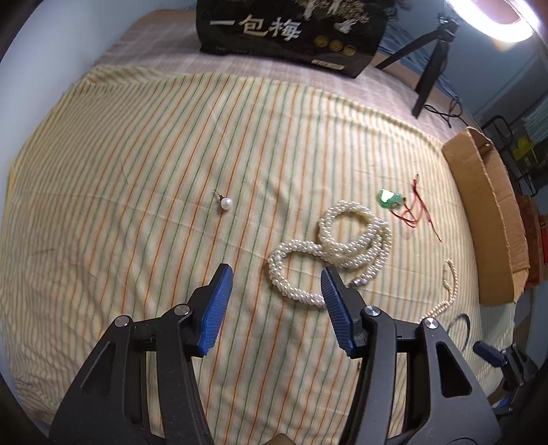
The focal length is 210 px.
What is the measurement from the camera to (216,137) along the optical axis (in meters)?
0.163

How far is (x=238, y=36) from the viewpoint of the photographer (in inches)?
7.43

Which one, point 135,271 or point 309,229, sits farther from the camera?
point 309,229

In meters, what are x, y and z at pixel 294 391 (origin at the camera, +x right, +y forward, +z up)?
(0.015, 0.115, -0.130)

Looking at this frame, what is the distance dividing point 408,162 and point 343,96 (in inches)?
4.49

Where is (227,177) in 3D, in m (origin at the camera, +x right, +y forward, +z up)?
(-0.035, 0.155, 0.029)

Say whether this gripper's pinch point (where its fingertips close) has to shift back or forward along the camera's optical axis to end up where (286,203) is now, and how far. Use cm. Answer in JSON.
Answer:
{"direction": "forward", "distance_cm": 2.8}

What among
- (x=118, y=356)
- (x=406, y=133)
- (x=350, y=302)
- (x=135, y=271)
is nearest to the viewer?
(x=118, y=356)

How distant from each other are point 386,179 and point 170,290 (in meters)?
0.212

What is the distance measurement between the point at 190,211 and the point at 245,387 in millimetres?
133

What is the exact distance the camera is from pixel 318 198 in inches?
6.51

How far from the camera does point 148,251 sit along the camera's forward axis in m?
0.126

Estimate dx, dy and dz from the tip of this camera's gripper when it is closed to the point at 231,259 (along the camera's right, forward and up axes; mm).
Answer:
(-28, 7, 5)

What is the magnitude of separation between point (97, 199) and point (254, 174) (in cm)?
13.3

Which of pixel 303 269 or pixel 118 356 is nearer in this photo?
pixel 118 356

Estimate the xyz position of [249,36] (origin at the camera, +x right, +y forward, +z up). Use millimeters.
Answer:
(-31, 190, 224)

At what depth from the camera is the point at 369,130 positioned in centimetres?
20.6

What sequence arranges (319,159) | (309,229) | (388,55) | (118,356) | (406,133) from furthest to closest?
(388,55)
(406,133)
(319,159)
(309,229)
(118,356)

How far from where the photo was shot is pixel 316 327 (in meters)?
0.134

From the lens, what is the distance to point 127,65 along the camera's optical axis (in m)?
0.180

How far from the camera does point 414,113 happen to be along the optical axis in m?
0.265

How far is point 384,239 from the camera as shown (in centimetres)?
16.5

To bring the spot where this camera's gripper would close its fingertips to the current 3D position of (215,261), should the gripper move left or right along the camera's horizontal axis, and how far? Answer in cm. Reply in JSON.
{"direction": "left", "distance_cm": 3.9}

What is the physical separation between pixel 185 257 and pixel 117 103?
0.184 meters

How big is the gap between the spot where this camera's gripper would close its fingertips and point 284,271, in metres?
0.015

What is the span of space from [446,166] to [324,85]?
21.1cm

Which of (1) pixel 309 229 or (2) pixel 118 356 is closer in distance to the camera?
(2) pixel 118 356
